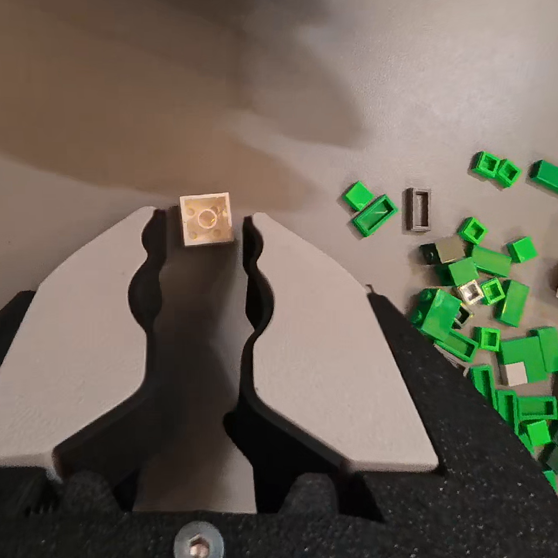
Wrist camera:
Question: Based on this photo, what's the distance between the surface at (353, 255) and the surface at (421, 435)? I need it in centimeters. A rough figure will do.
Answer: My estimate is 10 cm.

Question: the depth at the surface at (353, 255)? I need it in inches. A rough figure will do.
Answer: Roughly 6 in from the viewpoint.

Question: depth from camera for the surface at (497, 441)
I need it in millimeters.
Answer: I'd estimate 74 mm.

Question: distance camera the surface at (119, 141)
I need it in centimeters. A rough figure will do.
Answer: About 14 cm.

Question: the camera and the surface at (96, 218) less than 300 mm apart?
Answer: yes

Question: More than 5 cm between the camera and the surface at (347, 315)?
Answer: yes

